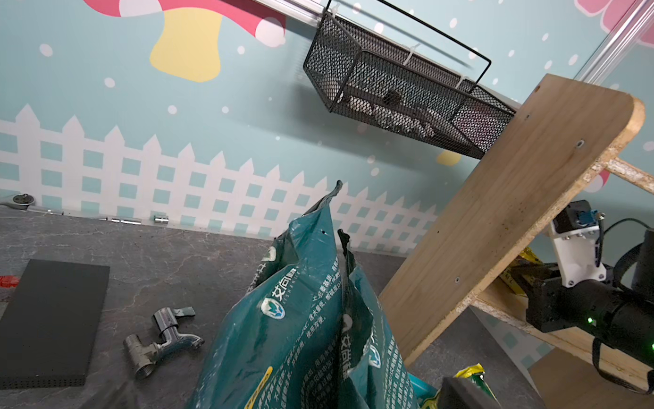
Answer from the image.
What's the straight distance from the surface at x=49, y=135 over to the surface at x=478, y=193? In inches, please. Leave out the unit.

27.7

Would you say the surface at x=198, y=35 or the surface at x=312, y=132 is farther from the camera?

surface at x=312, y=132

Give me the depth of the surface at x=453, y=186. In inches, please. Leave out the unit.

36.0

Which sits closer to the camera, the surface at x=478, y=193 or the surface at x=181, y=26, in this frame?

surface at x=181, y=26

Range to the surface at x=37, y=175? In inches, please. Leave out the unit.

18.7

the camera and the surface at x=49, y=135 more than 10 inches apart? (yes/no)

yes

